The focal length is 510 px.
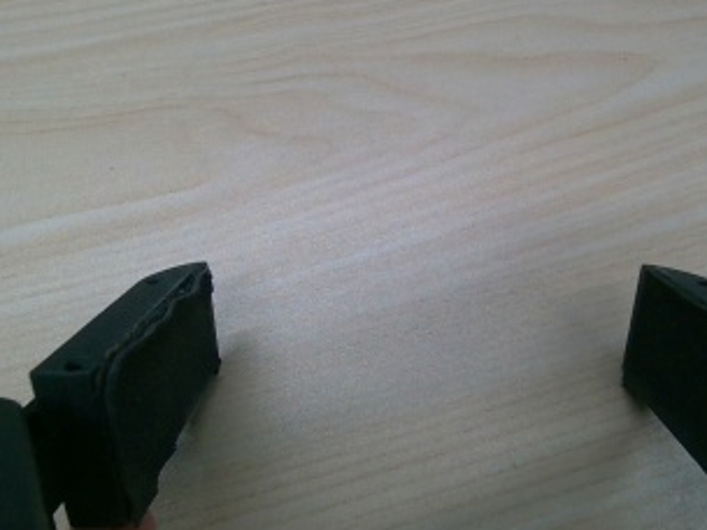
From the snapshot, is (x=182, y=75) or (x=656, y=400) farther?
(x=182, y=75)

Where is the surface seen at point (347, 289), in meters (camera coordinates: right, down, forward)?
(-0.001, 0.005, 0.110)

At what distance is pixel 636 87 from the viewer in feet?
0.444

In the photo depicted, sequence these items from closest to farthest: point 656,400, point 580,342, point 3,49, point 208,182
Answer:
point 656,400 → point 580,342 → point 208,182 → point 3,49

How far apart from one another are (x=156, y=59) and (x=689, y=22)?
0.159 metres

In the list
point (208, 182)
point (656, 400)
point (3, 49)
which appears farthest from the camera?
point (3, 49)

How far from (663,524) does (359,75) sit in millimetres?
126

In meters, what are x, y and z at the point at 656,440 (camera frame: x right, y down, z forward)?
(0.058, 0.034, 0.094)

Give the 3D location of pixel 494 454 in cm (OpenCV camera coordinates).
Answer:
(2.7, 3.6, 9.4)

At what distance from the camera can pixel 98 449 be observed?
62mm

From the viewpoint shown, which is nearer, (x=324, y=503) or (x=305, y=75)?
(x=324, y=503)

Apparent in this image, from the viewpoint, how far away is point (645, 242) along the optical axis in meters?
0.113

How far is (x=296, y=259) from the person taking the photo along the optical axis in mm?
114

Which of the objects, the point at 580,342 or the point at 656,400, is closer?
the point at 656,400

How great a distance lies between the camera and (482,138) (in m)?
0.129

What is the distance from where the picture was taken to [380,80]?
14.0 centimetres

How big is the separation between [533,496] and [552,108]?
0.097 meters

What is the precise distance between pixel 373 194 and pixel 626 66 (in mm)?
84

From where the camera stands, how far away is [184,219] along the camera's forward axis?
4.75 inches

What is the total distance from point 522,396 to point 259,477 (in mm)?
53

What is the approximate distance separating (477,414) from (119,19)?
15.3 centimetres

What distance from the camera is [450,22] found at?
0.494 feet

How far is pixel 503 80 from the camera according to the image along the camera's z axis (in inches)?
5.45
